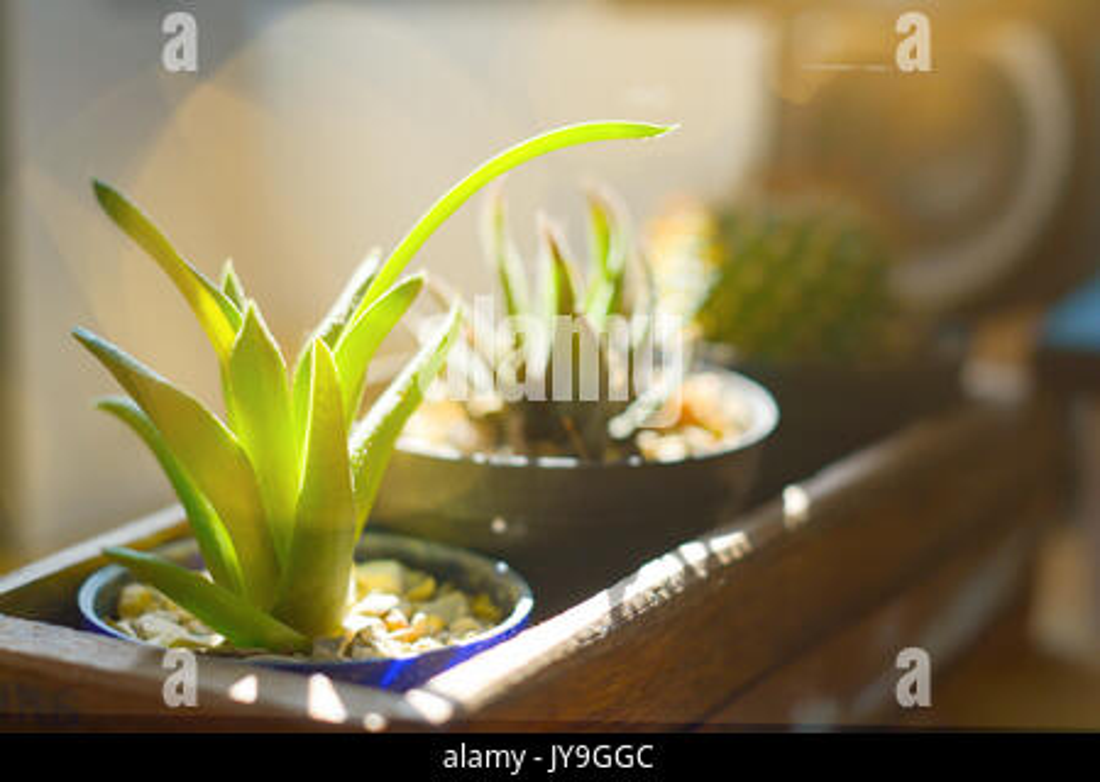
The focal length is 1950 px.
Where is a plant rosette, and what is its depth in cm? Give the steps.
Position in the image: (289, 436)
Edges: (191, 621), (563, 128)
Apparent span = √((563 − 191)² + (621 − 128)²) = 618 px
Real span ≈ 9.5 cm
Depth = focal length × real span ÷ apparent span = 1950 × 9.5 ÷ 618 = 30.0 cm
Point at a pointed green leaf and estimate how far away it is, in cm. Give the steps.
Position in the image: (492, 174)
Edges: (360, 304), (673, 125)
Apparent span = √((673 − 360)² + (304 − 125)²) = 361 px
Real span ≈ 5.5 cm
Depth = focal length × real span ÷ apparent span = 1950 × 5.5 ÷ 361 = 29.7 cm
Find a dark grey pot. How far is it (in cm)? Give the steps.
Position in the image: (573, 502)
Edges: (372, 521), (749, 482)
Apparent span = √((749 − 372)² + (521 − 482)²) = 379 px
Real span ≈ 6.7 cm
Depth = focal length × real span ÷ apparent span = 1950 × 6.7 ÷ 379 = 34.5 cm
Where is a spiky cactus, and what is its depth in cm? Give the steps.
Position in the image: (781, 279)
Edges: (653, 248), (898, 309)
Apparent span = √((898 − 653)² + (309 − 248)²) = 252 px
Real span ≈ 6.5 cm
Depth = focal length × real span ÷ apparent span = 1950 × 6.5 ÷ 252 = 50.3 cm
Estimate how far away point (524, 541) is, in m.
0.344
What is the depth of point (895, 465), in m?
0.416
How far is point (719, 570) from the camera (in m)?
0.336
